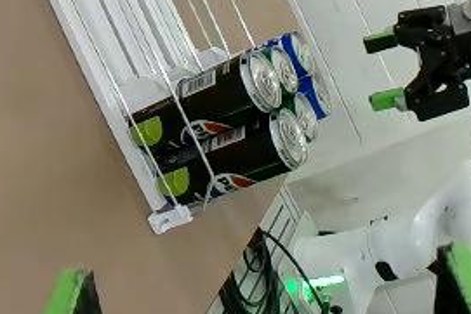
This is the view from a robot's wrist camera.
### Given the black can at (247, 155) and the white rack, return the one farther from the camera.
The white rack

